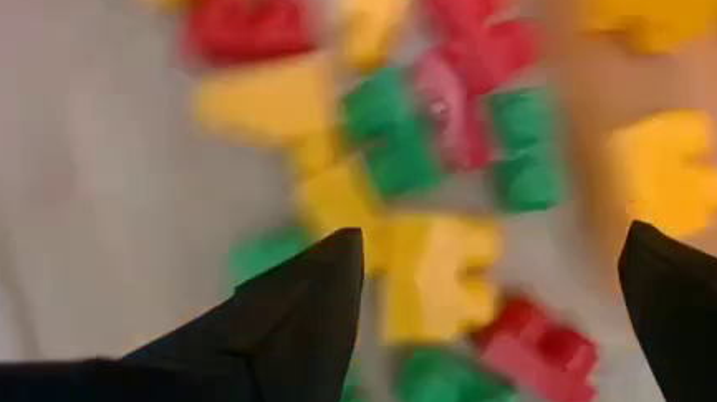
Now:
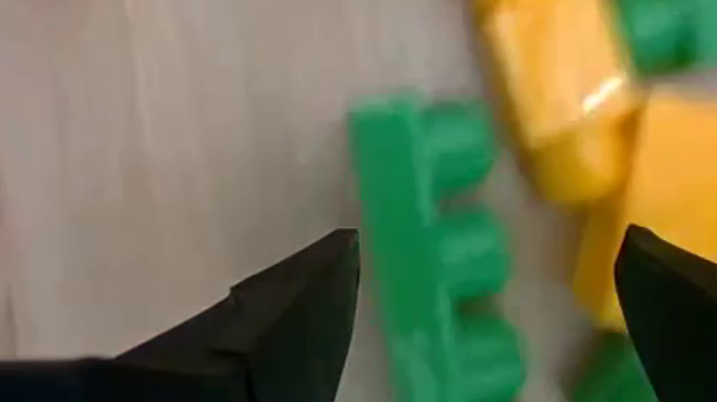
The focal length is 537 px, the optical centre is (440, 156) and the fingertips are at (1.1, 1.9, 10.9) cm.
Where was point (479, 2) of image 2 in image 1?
[295, 171]
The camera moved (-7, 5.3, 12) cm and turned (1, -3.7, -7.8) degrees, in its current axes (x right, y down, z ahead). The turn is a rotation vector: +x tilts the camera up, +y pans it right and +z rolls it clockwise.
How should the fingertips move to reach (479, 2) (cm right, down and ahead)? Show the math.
In image 1: (295, 171)
Lens distortion: small
Without the rotation = (295, 171) rotated by (-1, 3.7, 7.8) degrees = (330, 163)
Disparity in y = 163 - 2 = 161 px
Pixels from centre = 163 - 156 = 7 px
Depth = (focal length * move down - pixels from centre * move ahead) / disparity = (537 * 5.3 - 7 * 12) / 161 = (2846.1 - 84) / 161 = 2762.1 / 161 = 17.2 cm
Right of the camera = (x - centre x) * depth / focal length = (479 - 440) * 17.2 / 537 = 1.2 cm
Down from the camera = (y - centre y) * depth / focal length = (2 - 156) * 17.2 / 537 = -4.9 cm
From the fingertips = (right, down, depth) - fingertips = (1.2, -4.9, 17.2) - (1.1, 1.9, 10.9) = (0.1, -6.8, 6.3) cm
Is that point where the fingertips would close? no
